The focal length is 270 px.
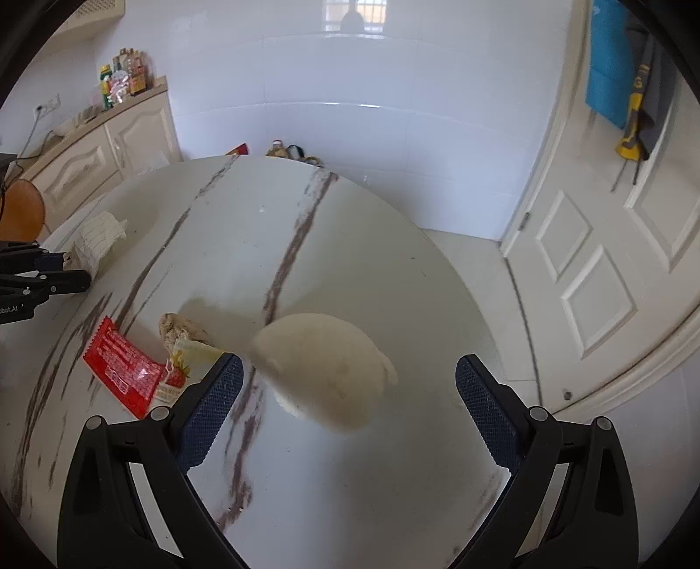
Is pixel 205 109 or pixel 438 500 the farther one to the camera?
pixel 205 109

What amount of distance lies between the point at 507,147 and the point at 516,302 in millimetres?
696

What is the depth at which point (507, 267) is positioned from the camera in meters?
1.20

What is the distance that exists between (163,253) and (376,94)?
1.02m

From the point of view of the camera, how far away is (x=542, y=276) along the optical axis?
910mm

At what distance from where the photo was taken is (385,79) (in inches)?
32.12

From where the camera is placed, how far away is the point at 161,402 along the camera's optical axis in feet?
0.35

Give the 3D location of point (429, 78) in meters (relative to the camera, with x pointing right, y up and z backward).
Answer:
(0.311, 0.774, -0.779)

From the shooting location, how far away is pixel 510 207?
1152 millimetres

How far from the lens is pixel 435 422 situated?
0.12 meters

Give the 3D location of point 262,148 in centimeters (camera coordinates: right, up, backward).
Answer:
(-39.2, 61.2, -109.4)

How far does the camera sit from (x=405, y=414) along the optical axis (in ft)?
0.39

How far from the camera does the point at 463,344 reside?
14.4 centimetres

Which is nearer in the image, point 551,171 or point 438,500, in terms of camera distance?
point 438,500

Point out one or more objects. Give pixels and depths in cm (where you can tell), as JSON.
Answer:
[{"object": "red wrapper", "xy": [120, 366]}, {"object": "strawberry-print wrapper", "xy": [184, 368], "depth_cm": 11.7}, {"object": "white crumpled paper cup", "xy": [324, 407]}, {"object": "white door", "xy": [613, 245]}]

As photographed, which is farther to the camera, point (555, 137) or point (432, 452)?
point (555, 137)

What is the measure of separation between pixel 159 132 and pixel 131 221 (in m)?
1.16

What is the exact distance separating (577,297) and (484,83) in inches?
34.03
